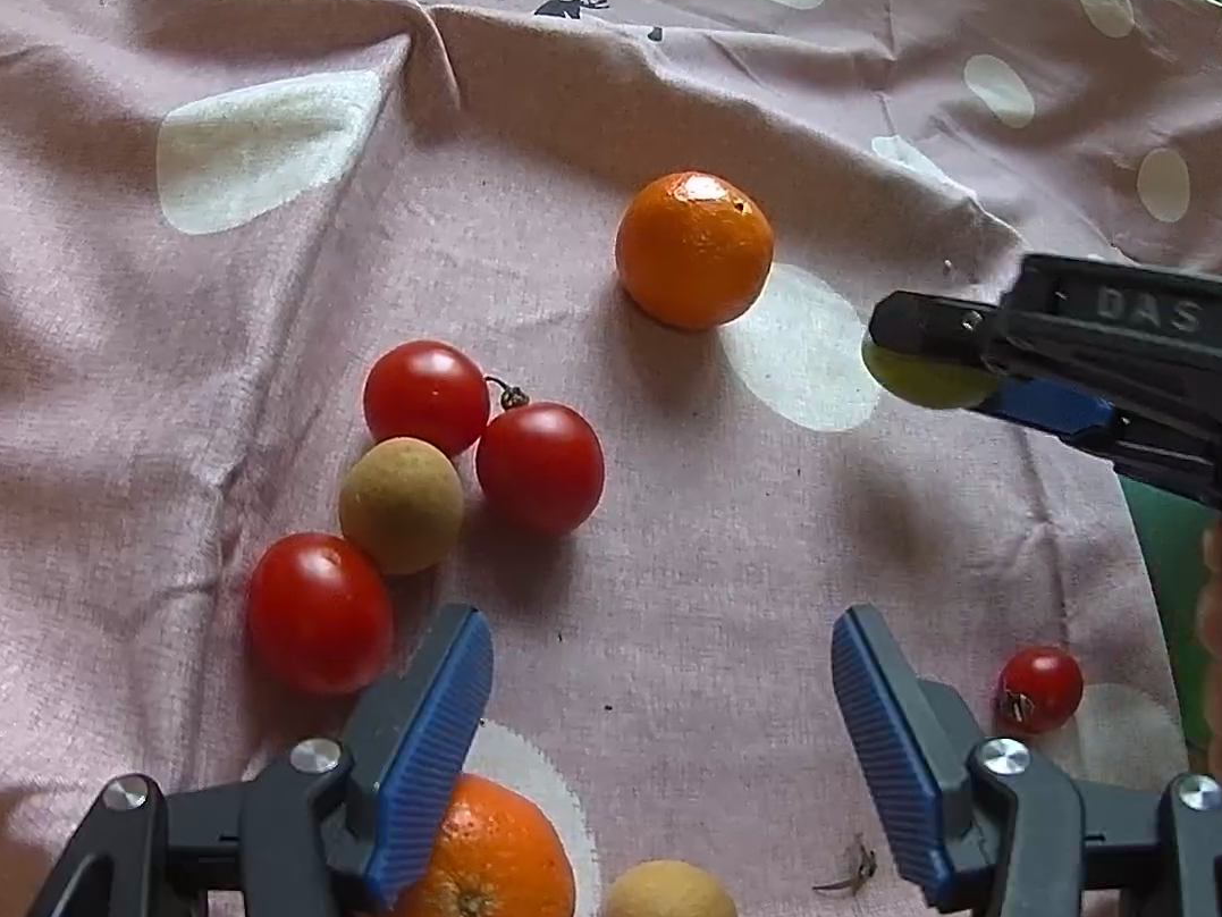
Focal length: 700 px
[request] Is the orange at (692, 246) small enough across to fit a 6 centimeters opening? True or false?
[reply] True
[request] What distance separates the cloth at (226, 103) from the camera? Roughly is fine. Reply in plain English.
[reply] Depth: 15 centimeters.
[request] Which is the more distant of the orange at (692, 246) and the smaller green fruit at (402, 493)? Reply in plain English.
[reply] That's the orange.
